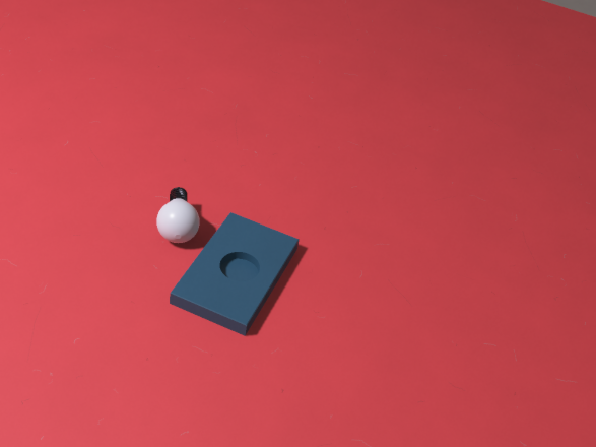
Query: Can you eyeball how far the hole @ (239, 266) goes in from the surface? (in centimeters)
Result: 0.6
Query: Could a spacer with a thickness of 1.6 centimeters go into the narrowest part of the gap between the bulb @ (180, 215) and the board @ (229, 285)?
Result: no
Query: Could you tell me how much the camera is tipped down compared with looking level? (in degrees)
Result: 42
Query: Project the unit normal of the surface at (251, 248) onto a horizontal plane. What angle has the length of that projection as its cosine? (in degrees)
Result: 89
